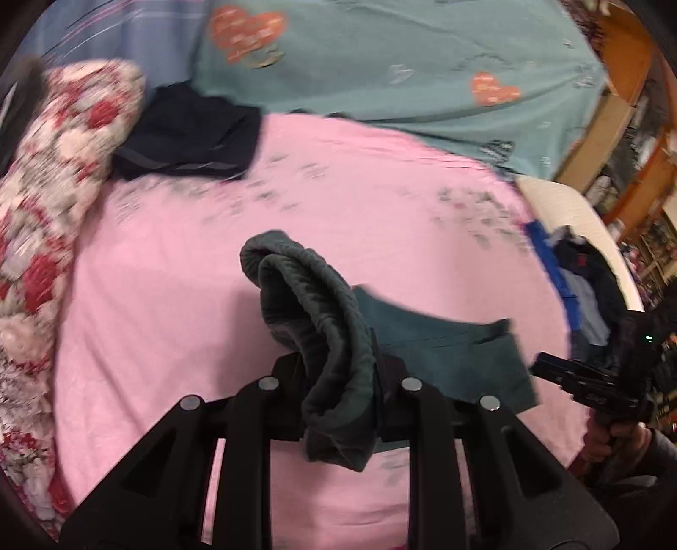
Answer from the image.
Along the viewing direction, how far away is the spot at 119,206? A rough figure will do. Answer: Looks like 28 cm.
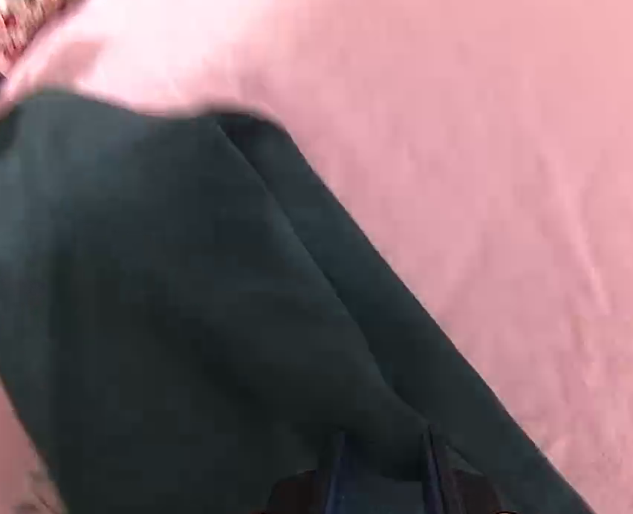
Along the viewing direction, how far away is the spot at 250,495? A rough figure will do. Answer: Looks like 14 cm.
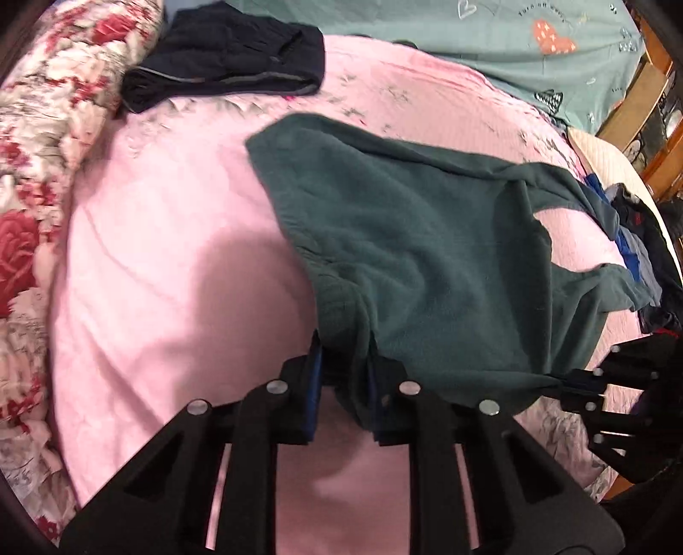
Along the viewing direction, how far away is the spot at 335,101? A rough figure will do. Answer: Looks like 25 cm.
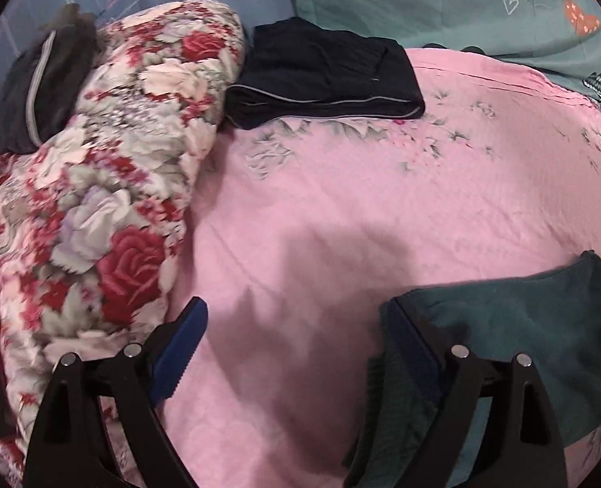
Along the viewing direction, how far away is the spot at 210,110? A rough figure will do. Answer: Looks like 23 cm.
